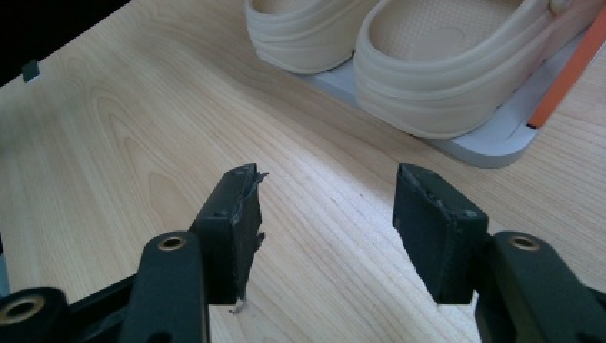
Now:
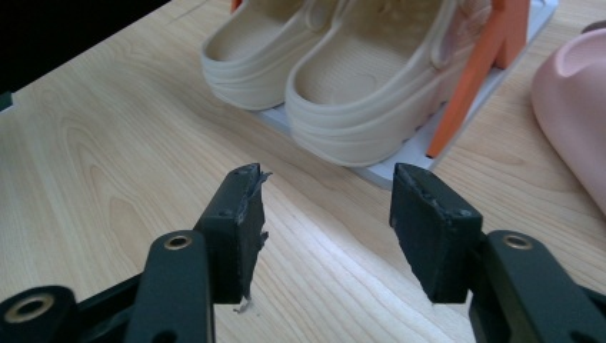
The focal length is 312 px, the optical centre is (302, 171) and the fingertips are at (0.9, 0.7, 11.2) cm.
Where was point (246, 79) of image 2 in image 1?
[298, 36]
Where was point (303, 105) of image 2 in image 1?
[382, 61]
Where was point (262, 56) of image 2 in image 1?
[320, 6]
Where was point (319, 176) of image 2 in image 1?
[388, 150]
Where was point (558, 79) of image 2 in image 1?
out of view
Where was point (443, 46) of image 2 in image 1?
out of view
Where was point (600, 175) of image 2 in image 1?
out of view
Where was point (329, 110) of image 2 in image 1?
[415, 68]
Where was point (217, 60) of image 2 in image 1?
[266, 13]
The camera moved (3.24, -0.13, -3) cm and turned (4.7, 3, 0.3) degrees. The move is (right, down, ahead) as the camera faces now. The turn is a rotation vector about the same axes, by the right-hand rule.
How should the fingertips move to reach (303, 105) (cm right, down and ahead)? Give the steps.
Match in image 1: (382, 61)
Lens distortion: small
Without the rotation = (382, 61) rotated by (-4.7, -3, -0.3) degrees = (363, 90)
Disparity in x = 363 - 303 = 60 px
Pixels from centre = 363 - 302 = 61 px
Depth = (focal length * move right - pixels from centre * move ahead) / disparity = (312 * 3.24 - 61 * (-3)) / 60 = (1010.88 - (-183)) / 60 = 1193.88 / 60 = 19.9 cm
Right of the camera = (x - centre x) * depth / focal length = (303 - 302) * 19.9 / 312 = 0.1 cm
Down from the camera = (y - centre y) * depth / focal length = (105 - 171) * 19.9 / 312 = -4.2 cm
Offset = (right, down, depth) - fingertips = (0.1, -4.2, 19.9) - (0.9, 0.7, 11.2) = (-0.8, -4.9, 8.7) cm
Is that point where the fingertips would close? no
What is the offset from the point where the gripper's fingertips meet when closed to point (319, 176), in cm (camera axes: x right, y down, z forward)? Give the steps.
Match in image 1: (388, 150)
Lens distortion: small
Without the rotation = (388, 150) rotated by (-4.7, -3, -0.3) degrees = (370, 175)
Disparity in x = 370 - 319 = 51 px
Pixels from centre = 370 - 302 = 68 px
Depth = (focal length * move right - pixels from centre * move ahead) / disparity = (312 * 3.24 - 68 * (-3)) / 51 = (1010.88 - (-204)) / 51 = 1214.88 / 51 = 23.8 cm
Right of the camera = (x - centre x) * depth / focal length = (319 - 302) * 23.8 / 312 = 1.3 cm
Down from the camera = (y - centre y) * depth / focal length = (176 - 171) * 23.8 / 312 = 0.4 cm
Offset = (right, down, depth) - fingertips = (1.3, 0.4, 23.8) - (0.9, 0.7, 11.2) = (0.4, -0.3, 12.6) cm
Is that point where the fingertips would close? no
